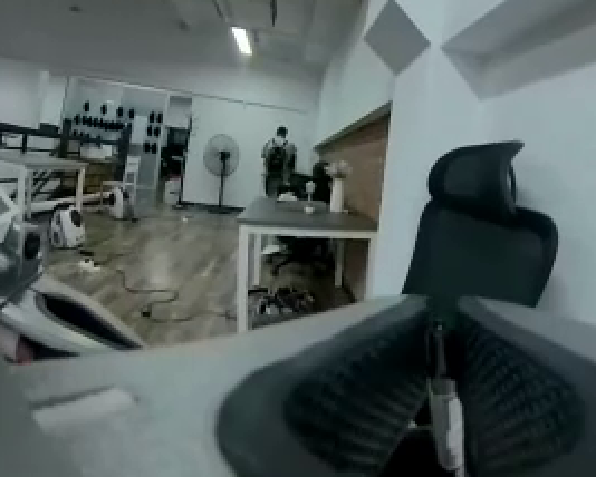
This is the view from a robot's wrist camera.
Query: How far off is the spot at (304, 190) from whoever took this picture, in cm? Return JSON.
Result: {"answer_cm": 272}
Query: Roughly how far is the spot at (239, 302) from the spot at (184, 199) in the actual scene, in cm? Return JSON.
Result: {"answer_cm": 456}
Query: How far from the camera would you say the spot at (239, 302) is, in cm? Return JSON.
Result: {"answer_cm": 202}
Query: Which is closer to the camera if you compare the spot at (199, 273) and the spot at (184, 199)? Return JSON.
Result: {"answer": "spot at (199, 273)"}
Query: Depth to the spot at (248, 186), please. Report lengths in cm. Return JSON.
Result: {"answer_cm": 599}
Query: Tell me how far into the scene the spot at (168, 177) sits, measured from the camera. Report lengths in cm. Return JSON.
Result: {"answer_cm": 636}
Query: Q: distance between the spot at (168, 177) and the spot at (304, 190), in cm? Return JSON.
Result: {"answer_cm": 439}
